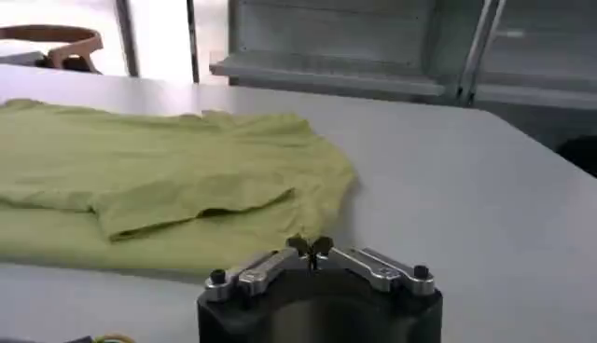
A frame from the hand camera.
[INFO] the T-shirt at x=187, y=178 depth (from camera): 12 inches
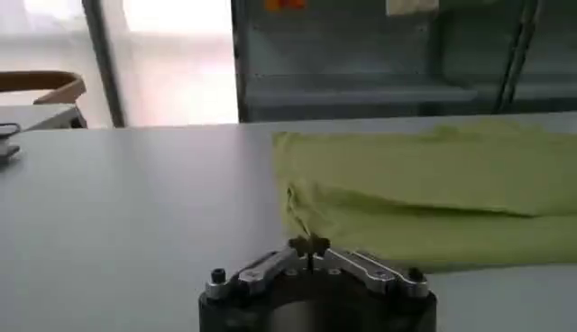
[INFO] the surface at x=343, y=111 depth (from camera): 58 inches
